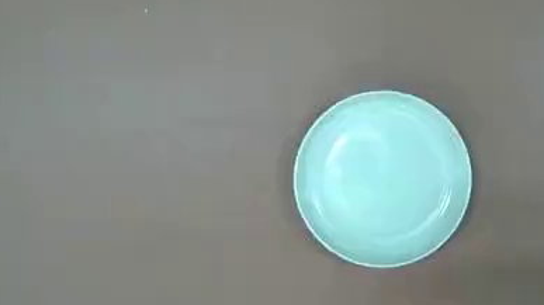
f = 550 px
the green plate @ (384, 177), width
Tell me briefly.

20.1 cm

